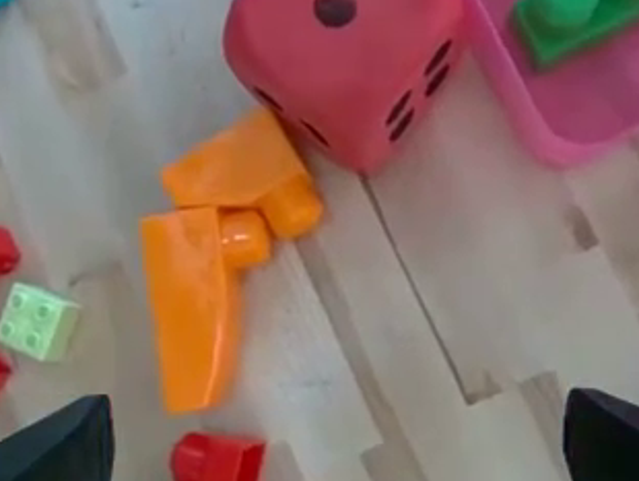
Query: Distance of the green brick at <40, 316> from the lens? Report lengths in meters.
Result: Approx. 0.343 m
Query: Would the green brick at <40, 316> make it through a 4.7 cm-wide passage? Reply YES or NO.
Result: YES
